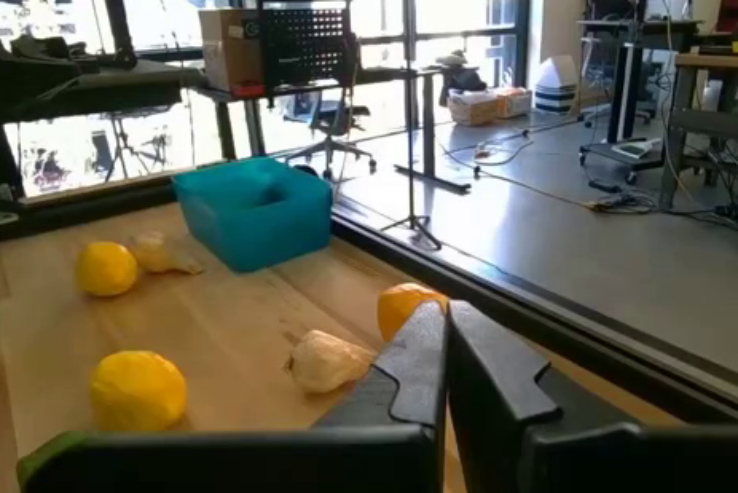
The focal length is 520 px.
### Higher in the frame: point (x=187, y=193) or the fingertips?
Point (x=187, y=193).

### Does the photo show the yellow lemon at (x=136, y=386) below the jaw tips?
Yes.

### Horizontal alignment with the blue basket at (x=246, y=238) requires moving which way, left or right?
Left.

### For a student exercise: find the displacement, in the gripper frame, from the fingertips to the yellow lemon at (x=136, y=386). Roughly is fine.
Left: 167 mm, down: 133 mm, forward: 153 mm.

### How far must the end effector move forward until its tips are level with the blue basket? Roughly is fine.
About 361 mm.

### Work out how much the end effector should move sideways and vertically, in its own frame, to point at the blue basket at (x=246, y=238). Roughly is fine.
Left: 161 mm, down: 121 mm.

